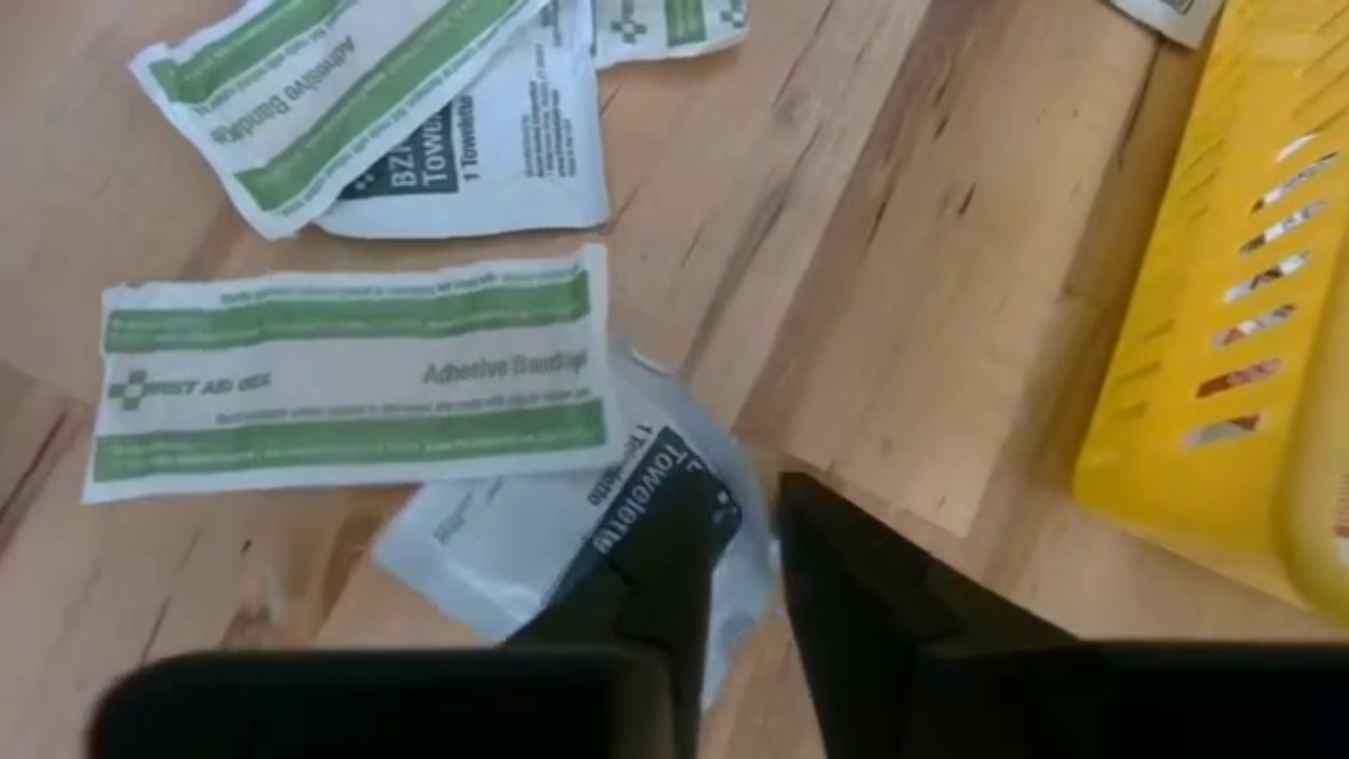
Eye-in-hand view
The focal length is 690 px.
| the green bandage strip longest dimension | 8.0 centimeters. |
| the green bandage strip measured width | 3.4 centimeters. |
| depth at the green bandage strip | 11.0 centimeters. |
